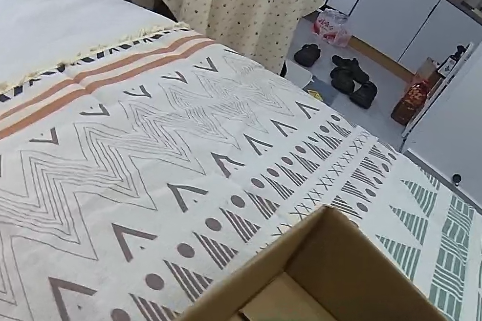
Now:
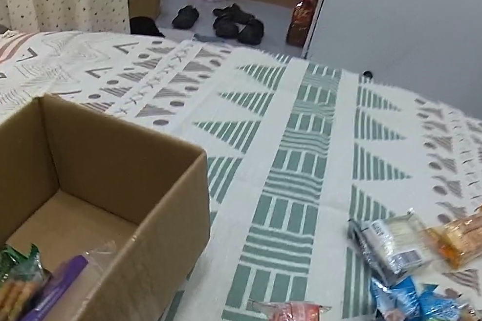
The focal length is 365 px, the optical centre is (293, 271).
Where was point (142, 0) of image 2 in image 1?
hidden
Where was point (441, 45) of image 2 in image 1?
out of view
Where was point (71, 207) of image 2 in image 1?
[297, 295]
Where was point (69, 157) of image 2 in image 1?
[322, 261]
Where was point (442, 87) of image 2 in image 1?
out of view
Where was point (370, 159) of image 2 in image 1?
out of view
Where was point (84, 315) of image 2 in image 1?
out of view
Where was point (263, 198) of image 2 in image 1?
out of view
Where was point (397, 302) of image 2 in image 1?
out of view
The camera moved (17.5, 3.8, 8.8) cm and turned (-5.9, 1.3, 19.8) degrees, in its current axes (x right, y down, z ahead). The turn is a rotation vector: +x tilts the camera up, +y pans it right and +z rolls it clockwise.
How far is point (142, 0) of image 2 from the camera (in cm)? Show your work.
In image 1: hidden, so can't triangulate
Depth by eye ≈ 138.8 cm
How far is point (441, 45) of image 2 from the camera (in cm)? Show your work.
In image 1: out of view, so can't triangulate
Depth by eye ≈ 117.8 cm
